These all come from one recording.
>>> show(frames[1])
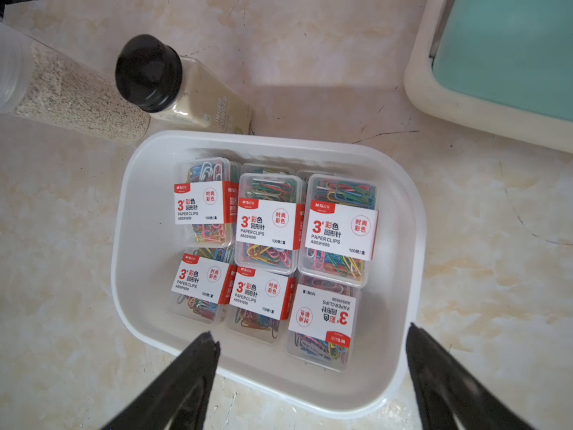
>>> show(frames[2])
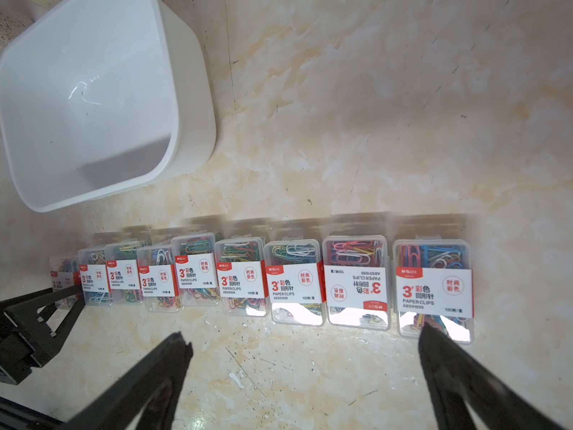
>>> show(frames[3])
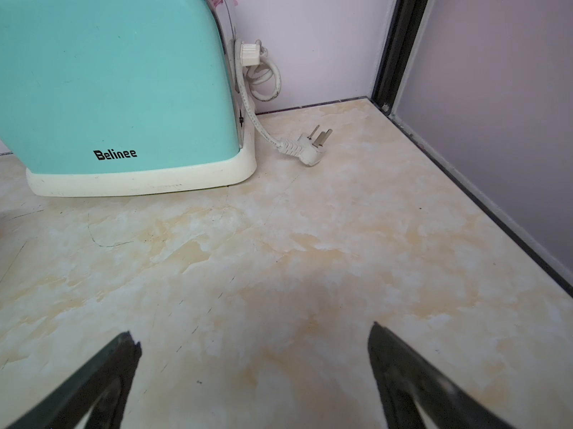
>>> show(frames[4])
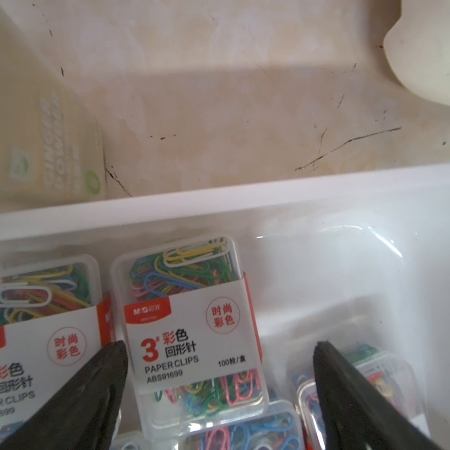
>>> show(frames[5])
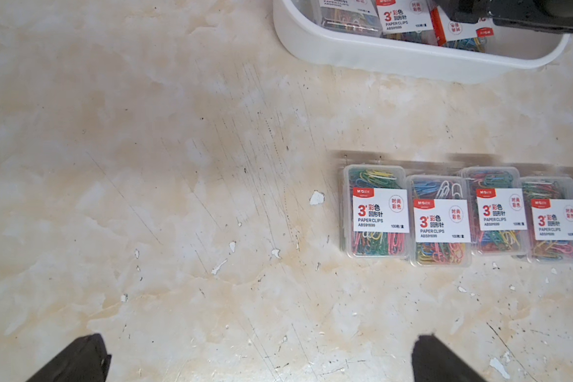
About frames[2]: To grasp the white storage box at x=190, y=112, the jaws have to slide left.
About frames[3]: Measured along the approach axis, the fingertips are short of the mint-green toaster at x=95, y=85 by 0.171m.
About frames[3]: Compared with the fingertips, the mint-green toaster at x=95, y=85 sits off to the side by 0.142m left.
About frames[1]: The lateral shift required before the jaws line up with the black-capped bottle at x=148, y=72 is 0.109m left.
